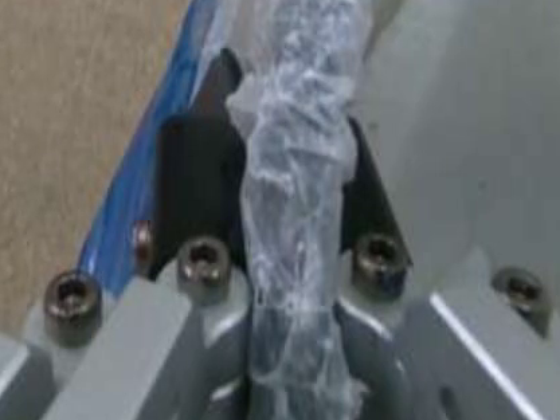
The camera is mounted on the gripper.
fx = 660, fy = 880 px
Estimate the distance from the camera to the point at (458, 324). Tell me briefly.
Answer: About 0.086 m from the camera.
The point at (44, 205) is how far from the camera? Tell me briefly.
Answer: That's 0.415 m.
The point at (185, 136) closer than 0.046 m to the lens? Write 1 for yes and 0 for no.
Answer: 0
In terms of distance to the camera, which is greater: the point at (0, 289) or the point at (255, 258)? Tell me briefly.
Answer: The more distant is the point at (0, 289).
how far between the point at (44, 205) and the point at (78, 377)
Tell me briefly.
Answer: Estimated: 0.365 m.
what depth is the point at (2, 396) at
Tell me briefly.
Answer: Somewhere near 0.074 m.
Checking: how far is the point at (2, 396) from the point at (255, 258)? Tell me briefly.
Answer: It's about 0.038 m.
